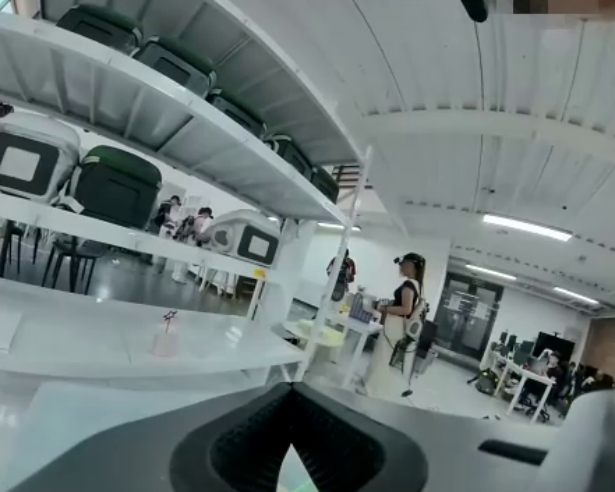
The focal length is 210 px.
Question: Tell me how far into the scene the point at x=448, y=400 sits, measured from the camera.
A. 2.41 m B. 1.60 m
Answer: A. 2.41 m

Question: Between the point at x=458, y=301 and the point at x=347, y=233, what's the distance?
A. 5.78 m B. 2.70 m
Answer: A. 5.78 m

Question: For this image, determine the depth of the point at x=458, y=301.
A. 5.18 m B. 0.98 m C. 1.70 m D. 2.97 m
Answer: A. 5.18 m

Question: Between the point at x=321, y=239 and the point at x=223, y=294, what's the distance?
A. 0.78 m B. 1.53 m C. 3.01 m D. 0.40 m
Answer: C. 3.01 m

